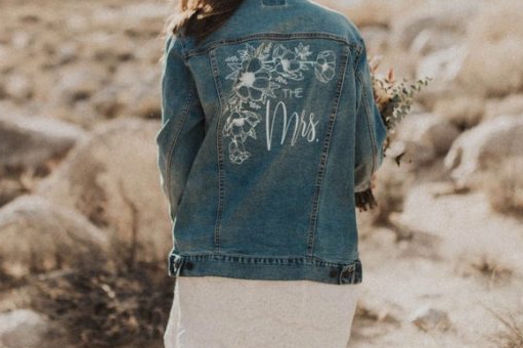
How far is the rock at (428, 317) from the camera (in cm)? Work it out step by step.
Opposite edges: (410, 320), (450, 320)
Actual size ≈ 21.4 cm
Size in the image = 450 - 410 = 40 px
Focal length ≈ 850 px
Distance from the camera = focal length · actual size / size in the image = 850 · 21.4 / 40 = 454.8 cm
